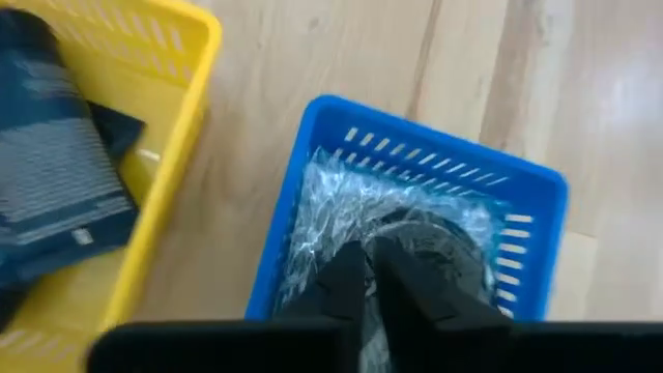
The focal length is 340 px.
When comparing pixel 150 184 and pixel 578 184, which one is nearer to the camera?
pixel 150 184

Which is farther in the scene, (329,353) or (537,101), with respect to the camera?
(537,101)

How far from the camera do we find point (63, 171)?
12.9 cm

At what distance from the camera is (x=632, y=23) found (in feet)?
0.731

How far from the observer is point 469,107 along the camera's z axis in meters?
0.196

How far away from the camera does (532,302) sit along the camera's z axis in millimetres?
129

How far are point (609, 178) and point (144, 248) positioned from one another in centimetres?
26.2

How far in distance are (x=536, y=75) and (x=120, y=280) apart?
9.43 inches

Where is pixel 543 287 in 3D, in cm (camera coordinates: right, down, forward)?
(8.0, 3.7, 12.7)

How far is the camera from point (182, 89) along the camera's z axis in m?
0.164

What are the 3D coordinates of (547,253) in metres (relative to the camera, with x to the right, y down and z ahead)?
(0.082, 0.024, 0.129)

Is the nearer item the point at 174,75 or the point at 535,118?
the point at 174,75

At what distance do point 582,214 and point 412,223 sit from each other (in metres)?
0.142

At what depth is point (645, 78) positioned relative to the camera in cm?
22.3

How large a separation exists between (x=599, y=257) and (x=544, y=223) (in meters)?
0.115

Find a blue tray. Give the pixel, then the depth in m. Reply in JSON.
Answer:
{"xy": [415, 238], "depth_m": 0.136}

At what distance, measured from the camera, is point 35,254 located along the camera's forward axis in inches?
4.96

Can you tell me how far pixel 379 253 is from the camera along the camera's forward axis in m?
0.098
